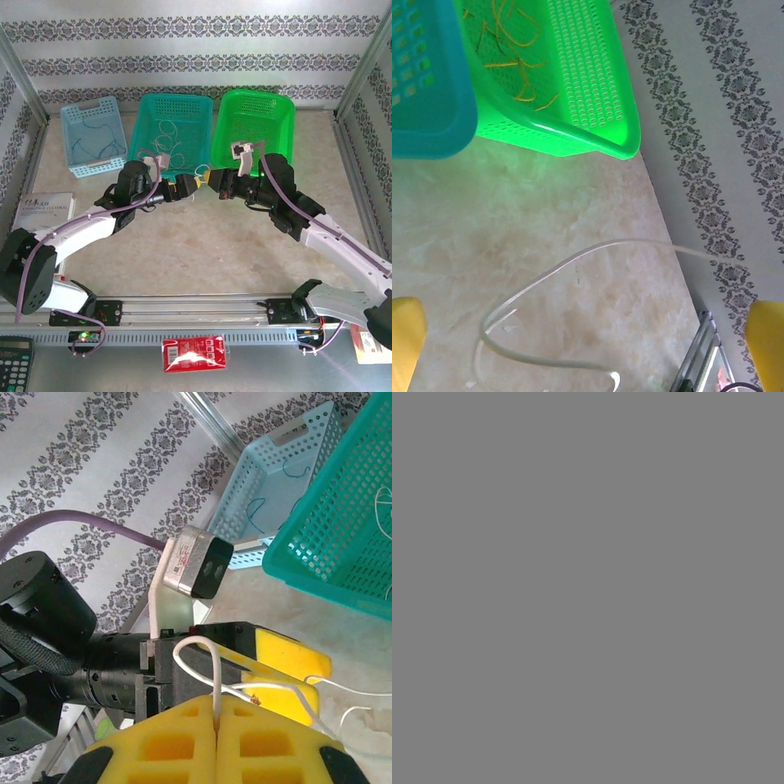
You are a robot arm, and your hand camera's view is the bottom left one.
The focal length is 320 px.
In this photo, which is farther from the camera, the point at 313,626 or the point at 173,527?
the point at 173,527

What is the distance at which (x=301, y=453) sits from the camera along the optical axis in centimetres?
64.5

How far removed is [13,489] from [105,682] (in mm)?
546

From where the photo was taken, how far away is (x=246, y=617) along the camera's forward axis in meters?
0.53

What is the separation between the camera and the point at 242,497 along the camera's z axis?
669mm

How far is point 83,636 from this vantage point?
0.712 feet

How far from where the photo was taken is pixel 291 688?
0.13 metres

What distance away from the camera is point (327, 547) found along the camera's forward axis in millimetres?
426

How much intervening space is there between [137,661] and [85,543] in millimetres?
543

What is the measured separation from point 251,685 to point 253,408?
28.27 inches

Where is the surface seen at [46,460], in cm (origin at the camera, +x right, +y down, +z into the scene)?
(-28.9, -24.7, 63.2)

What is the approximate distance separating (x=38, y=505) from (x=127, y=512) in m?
0.18

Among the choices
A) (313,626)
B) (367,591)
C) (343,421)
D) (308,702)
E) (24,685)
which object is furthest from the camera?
(343,421)

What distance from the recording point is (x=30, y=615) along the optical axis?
189 mm

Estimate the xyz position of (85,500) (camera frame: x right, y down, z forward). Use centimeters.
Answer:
(-23.0, -18.3, 68.1)

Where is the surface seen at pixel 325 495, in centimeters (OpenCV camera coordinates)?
(17.1, -12.3, 41.7)

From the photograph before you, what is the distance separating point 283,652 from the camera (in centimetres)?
24.1

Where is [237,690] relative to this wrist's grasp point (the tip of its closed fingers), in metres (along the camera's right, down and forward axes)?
(0.011, 0.004, 0.034)

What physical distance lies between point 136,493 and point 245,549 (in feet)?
1.09

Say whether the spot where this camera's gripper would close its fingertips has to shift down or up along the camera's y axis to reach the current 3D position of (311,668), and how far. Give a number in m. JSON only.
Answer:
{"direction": "down", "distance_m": 0.023}

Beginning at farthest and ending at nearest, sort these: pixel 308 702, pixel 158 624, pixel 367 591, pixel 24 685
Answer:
pixel 367 591
pixel 24 685
pixel 158 624
pixel 308 702

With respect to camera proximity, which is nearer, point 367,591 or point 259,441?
point 367,591

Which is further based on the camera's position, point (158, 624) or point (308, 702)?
point (158, 624)

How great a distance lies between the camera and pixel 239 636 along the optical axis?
253mm

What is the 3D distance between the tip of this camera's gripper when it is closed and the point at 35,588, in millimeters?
140

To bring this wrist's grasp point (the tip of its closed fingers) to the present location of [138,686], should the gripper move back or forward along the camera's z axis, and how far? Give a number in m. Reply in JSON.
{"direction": "forward", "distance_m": 0.069}

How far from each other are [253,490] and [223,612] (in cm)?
29.0
